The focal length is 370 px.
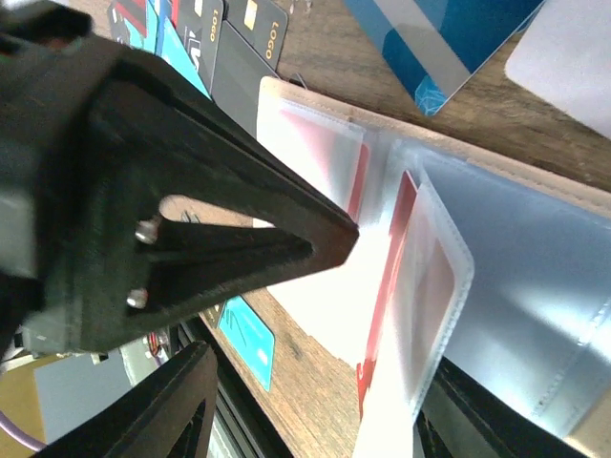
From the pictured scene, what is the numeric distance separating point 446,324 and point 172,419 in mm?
55

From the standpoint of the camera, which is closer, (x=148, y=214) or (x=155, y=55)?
(x=148, y=214)

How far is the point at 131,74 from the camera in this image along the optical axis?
0.086 metres

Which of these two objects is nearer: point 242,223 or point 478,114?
point 478,114

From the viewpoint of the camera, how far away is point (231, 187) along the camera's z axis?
0.084 metres

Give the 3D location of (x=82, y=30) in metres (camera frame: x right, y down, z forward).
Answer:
(-0.067, -0.060, 0.111)

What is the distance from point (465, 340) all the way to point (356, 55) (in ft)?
0.317

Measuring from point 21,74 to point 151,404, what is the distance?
5.9 centimetres

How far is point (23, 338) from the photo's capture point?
0.273 ft

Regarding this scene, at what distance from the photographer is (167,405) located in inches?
2.67

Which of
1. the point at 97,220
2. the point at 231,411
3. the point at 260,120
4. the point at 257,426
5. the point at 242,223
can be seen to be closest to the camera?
the point at 97,220

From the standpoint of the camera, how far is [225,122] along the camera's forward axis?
0.322 ft

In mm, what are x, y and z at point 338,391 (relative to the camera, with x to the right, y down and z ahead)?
(17, 79, 180)

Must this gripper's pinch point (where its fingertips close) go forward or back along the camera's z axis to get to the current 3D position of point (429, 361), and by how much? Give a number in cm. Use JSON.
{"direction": "back", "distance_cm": 1.8}

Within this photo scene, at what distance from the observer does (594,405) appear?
87 mm

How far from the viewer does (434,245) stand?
0.083 m

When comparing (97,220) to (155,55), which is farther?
(155,55)

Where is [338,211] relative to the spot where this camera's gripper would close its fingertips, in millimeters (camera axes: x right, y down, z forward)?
(9, -40, 18)

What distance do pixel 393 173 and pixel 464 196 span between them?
24 millimetres

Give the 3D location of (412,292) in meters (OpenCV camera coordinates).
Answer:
(0.027, 0.016, 0.092)

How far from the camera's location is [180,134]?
7.4 cm

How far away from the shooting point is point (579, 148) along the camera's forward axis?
0.080 m

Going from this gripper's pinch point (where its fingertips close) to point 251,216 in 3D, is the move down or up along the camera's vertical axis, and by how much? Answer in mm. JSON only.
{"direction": "up", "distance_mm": 38}

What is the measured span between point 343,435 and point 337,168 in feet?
0.445

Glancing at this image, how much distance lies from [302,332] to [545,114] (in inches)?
5.80

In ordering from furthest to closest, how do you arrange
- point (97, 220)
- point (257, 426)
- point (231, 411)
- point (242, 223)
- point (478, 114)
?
point (231, 411) → point (257, 426) → point (242, 223) → point (478, 114) → point (97, 220)

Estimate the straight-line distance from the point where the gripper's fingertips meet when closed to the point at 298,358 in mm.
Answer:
115
